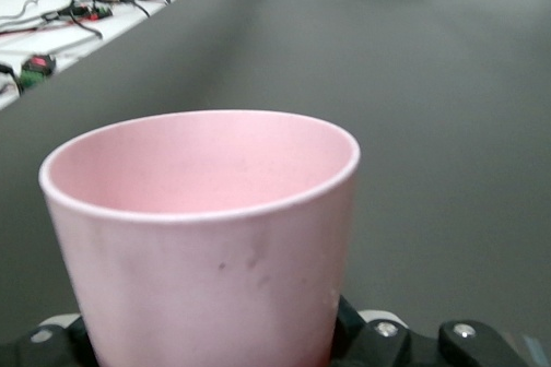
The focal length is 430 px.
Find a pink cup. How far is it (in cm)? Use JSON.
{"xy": [202, 222], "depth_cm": 8.6}
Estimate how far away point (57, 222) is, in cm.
10.1
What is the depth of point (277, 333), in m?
0.102
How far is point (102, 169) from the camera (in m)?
0.141
